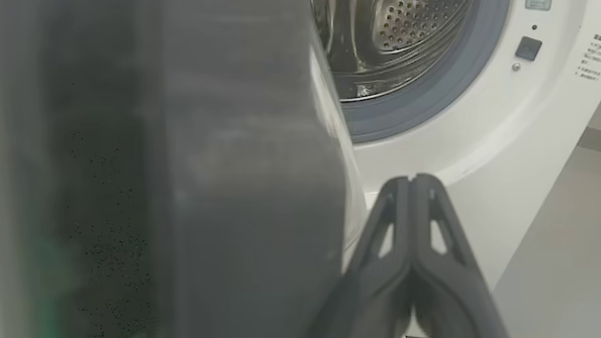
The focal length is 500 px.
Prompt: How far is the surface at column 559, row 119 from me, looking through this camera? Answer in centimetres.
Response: 45.7 centimetres

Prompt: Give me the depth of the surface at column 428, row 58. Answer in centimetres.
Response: 49.3 centimetres

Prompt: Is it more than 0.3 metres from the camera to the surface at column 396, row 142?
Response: yes

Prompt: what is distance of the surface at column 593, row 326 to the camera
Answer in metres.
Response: 0.779 metres

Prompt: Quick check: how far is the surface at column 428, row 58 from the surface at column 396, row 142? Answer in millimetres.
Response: 94 millimetres

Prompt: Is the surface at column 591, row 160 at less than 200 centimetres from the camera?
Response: yes

